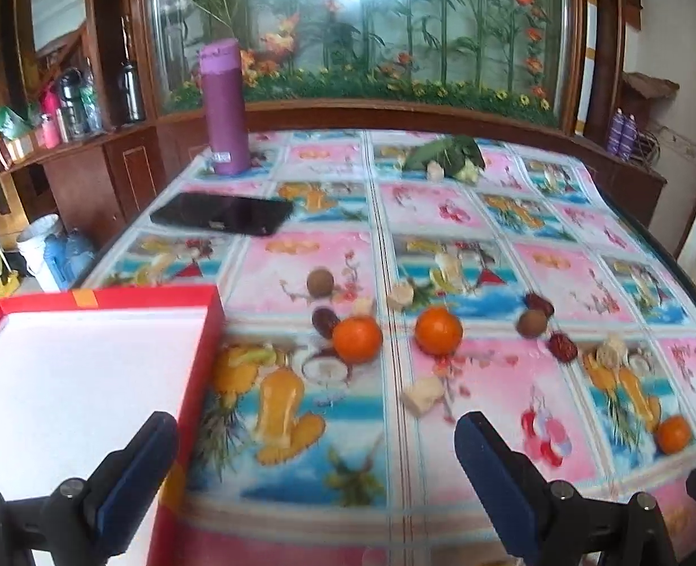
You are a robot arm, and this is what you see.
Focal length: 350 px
> Depth estimate for the purple bottle located at x=224, y=107, please.
44.9 centimetres.
> Which one is deeper in the image, the black phone located at x=222, y=214 or the spot at pixel x=210, y=157?
The spot at pixel x=210, y=157.
> how far past the spot at pixel x=523, y=188 is the spot at pixel x=282, y=106, depth-wise
65.8 centimetres.
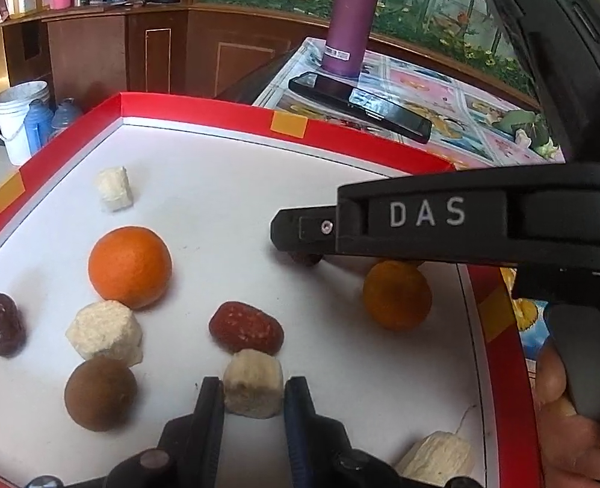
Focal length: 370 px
> Depth estimate for the reddish date located at x=247, y=327, please.
12.7 centimetres.
> Which one is deeper in the image, the spot at pixel x=189, y=210 or the brown round fruit located at x=103, y=393?
The spot at pixel x=189, y=210.
> how far past the spot at pixel x=209, y=383 is the spot at pixel x=256, y=143, depth-wise
15.3 centimetres.
